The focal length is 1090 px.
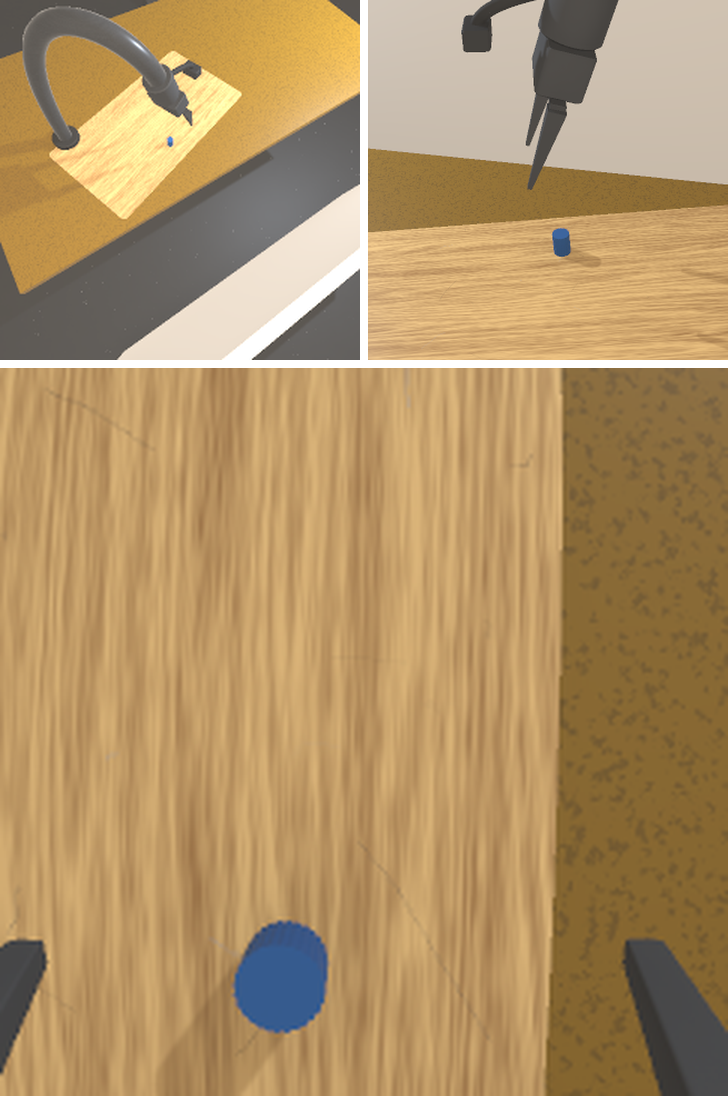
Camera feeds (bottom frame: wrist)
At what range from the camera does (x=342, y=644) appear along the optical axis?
10.99 inches

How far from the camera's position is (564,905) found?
28.2 centimetres

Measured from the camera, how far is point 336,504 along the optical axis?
0.913 ft

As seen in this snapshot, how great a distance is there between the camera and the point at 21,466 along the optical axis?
27.7cm

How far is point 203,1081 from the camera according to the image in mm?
281
